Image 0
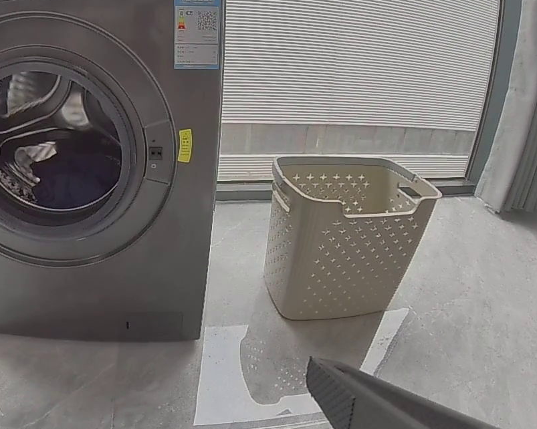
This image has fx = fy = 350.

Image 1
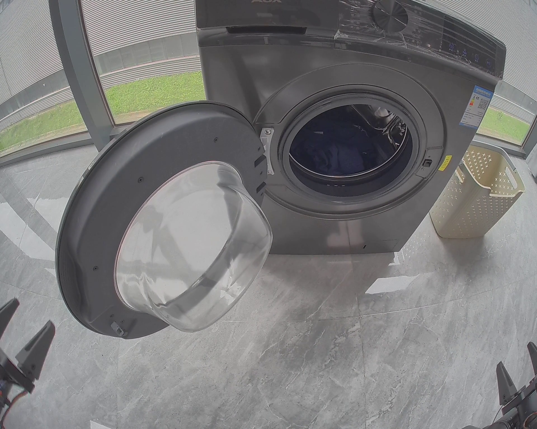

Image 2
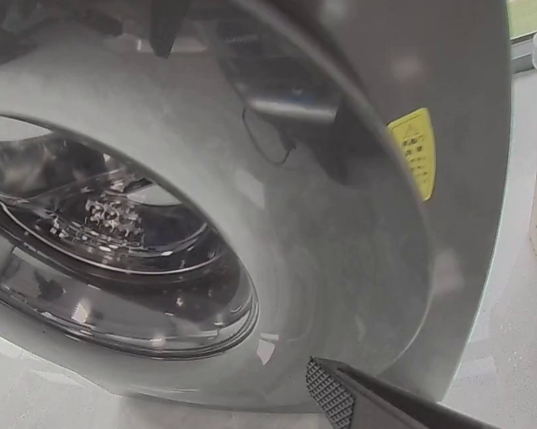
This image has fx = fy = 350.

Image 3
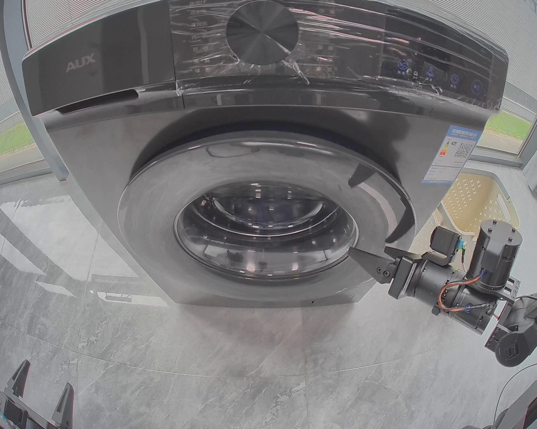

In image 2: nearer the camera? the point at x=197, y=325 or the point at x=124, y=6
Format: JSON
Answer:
{"answer": "point at x=124, y=6"}
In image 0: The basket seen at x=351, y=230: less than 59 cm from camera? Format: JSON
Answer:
{"answer": false}
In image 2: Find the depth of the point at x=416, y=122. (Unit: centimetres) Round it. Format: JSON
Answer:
{"answer_cm": 14}
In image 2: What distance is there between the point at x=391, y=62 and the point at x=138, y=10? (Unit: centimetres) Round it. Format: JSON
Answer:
{"answer_cm": 9}
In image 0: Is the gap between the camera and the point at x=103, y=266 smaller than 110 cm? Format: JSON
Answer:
{"answer": true}
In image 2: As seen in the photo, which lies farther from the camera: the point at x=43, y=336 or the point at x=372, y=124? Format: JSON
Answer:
{"answer": "point at x=43, y=336"}
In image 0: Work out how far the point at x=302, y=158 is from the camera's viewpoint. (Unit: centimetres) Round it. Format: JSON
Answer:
{"answer_cm": 95}
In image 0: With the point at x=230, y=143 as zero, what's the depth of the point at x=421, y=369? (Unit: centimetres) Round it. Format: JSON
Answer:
{"answer_cm": -52}
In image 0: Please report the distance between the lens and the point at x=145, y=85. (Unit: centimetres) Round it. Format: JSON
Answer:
{"answer_cm": 47}
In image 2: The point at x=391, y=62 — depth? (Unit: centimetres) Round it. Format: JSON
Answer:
{"answer_cm": 12}
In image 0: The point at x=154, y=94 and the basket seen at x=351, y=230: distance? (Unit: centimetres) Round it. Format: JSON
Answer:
{"answer_cm": 51}
